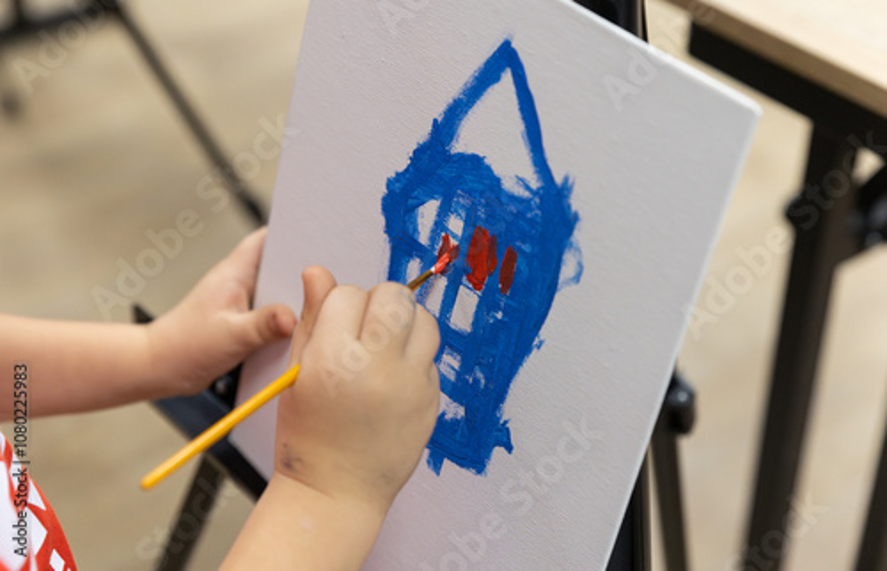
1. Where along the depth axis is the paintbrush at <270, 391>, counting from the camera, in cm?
65.9 cm.
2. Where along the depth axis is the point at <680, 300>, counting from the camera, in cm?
60.6 cm.
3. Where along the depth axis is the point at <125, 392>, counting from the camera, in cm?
82.1 cm.
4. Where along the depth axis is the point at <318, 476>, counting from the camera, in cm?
66.2 cm.
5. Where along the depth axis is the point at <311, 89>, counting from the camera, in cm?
72.6 cm.
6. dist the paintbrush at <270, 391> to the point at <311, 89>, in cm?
14.6 cm.
